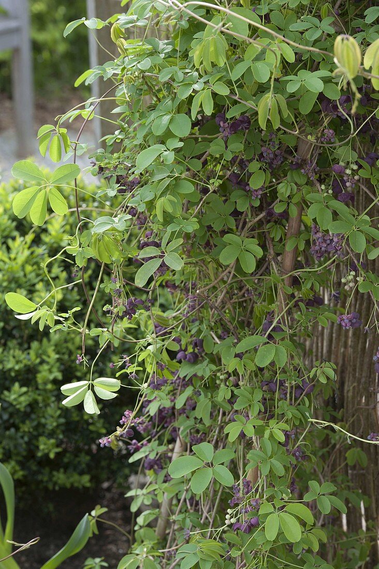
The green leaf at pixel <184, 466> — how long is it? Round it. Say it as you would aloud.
four centimetres
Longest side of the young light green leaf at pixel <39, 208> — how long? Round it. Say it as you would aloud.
four centimetres
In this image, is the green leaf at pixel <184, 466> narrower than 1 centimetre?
no
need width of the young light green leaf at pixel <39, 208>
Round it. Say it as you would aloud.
two centimetres
